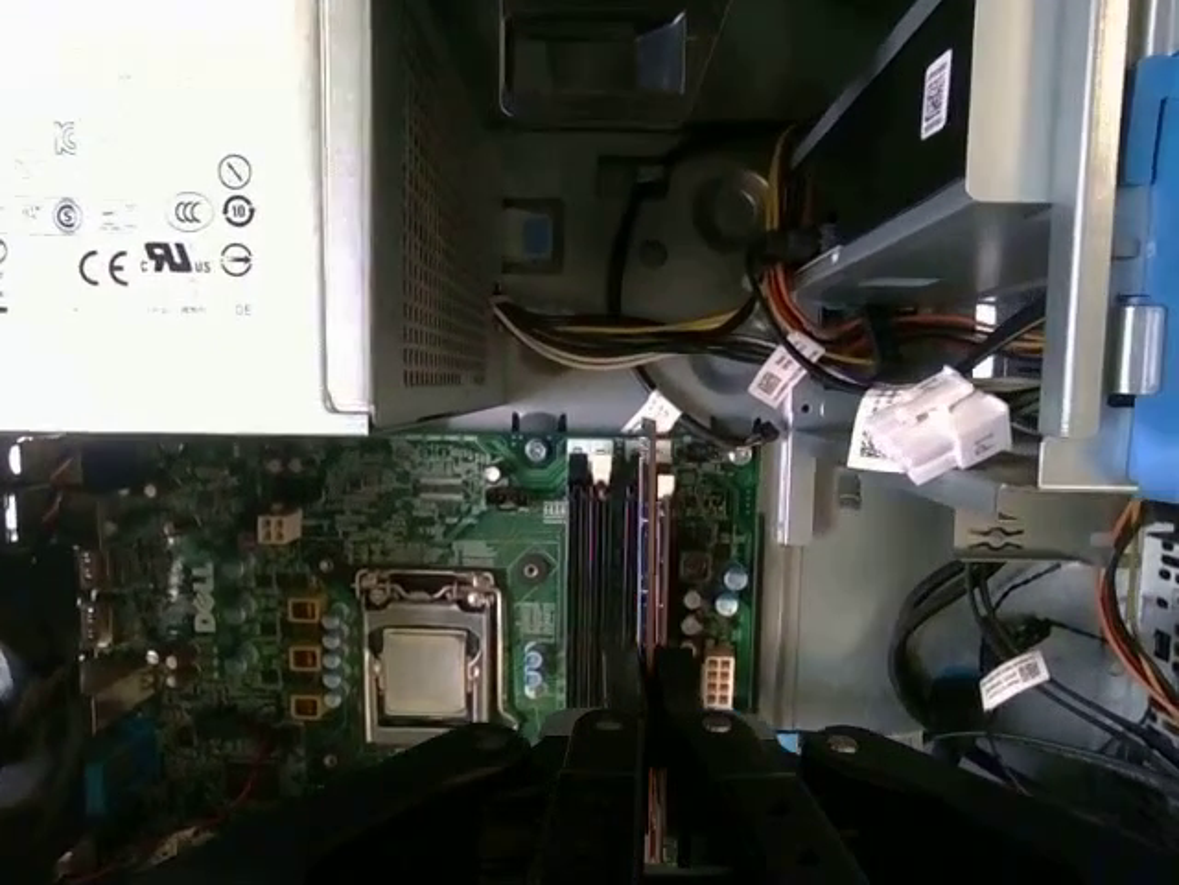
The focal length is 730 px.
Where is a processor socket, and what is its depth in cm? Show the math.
Location: (435, 635)
Opposite edges: (366, 659), (502, 650)
Size in the image = sqrt((502 - 366)^2 + (659 - 650)^2) = 136 px
Physical size: about 4.9 cm
Distance = focal length * physical size / size in the image = 730 * 4.9 / 136 = 26.3 cm
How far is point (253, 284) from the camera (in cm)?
11.4
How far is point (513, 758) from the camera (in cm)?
10.4
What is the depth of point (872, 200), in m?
0.15
